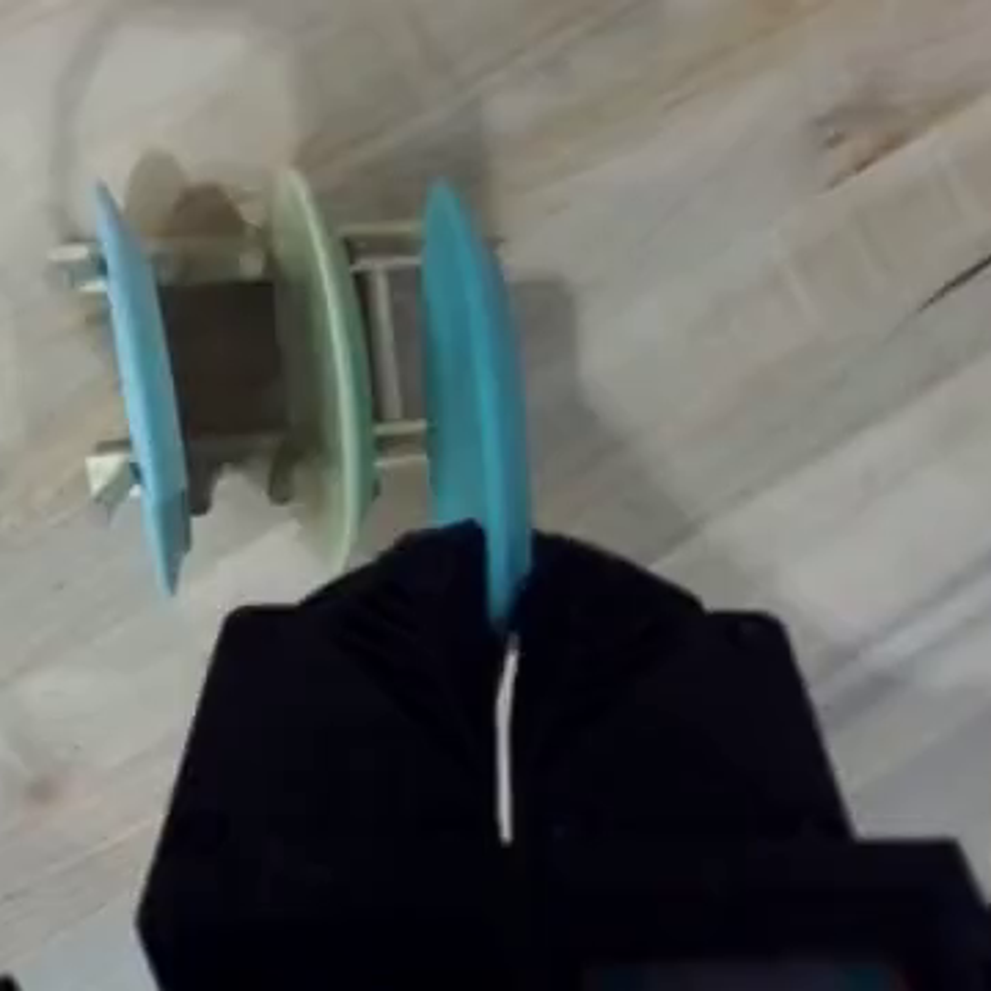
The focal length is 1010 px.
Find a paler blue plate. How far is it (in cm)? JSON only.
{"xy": [133, 386], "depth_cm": 23.4}
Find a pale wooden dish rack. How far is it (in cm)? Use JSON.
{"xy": [240, 373], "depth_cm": 34.8}
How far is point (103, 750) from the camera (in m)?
0.371
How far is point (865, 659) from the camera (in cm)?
42.8
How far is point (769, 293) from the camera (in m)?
0.382
